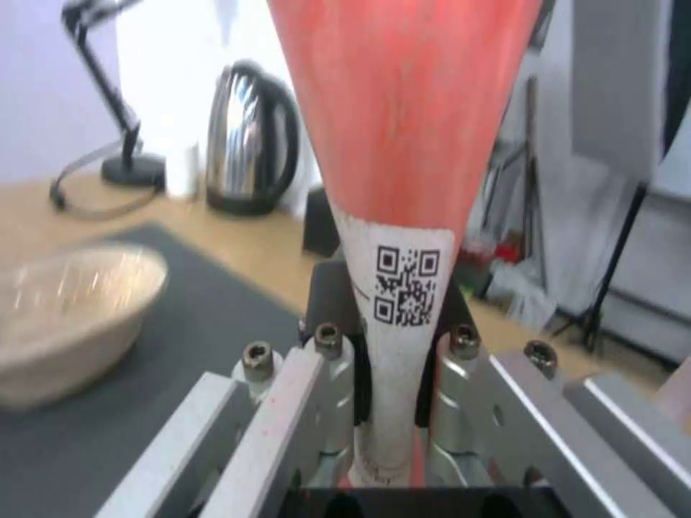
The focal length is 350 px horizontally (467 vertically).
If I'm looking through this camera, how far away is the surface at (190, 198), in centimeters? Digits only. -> 73.3
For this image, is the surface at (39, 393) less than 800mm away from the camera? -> yes
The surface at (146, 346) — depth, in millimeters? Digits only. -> 394
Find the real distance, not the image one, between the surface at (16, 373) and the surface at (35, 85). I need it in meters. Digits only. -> 0.952
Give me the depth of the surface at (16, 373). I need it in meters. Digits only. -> 0.298
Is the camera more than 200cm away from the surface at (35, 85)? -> no
